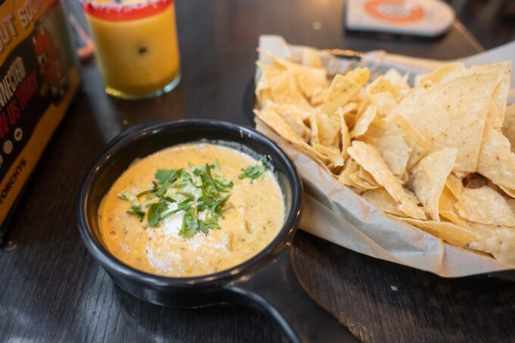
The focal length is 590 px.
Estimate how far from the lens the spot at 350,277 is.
About 33.1 centimetres.
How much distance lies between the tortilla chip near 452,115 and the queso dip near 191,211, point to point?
About 17.1 centimetres.
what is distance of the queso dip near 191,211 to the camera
About 32.6 centimetres.
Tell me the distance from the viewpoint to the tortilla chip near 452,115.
About 36.2 centimetres.
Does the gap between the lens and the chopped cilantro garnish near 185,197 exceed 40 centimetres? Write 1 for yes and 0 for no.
0
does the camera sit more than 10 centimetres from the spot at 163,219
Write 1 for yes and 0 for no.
1
